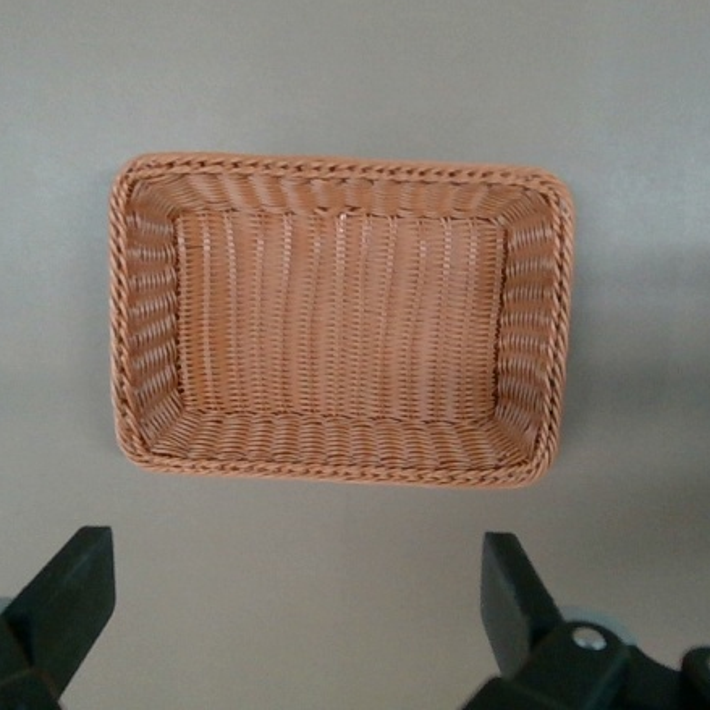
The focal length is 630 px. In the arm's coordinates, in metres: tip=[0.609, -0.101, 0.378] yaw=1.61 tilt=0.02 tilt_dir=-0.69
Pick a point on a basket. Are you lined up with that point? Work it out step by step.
Basket: at (327, 317)
Where the gripper would land: (332, 356)
Error right in the picture ≈ -0.003 m
Error up in the picture ≈ 0.034 m
Picture right, in the arm's axes = (cos(yaw), sin(yaw)) = (cos(1.61), sin(1.61)) = (-0.039, 0.999)
Picture up, in the arm's axes = (-sin(yaw), cos(yaw)) = (-0.999, -0.039)
Move = error right × picture right + error up × picture up = -0.003 × (-0.039, 0.999) + 0.034 × (-0.999, -0.039) = (-0.034, -0.004) m
Target = tip + move = (0.609, -0.101) + (-0.034, -0.004) = (0.575, -0.105) m
Distance to move = √((-0.034)² + (-0.004)²) = 0.034 m
Lined up (within 0.02 m)? 0.034 ≥ 0.02, so no
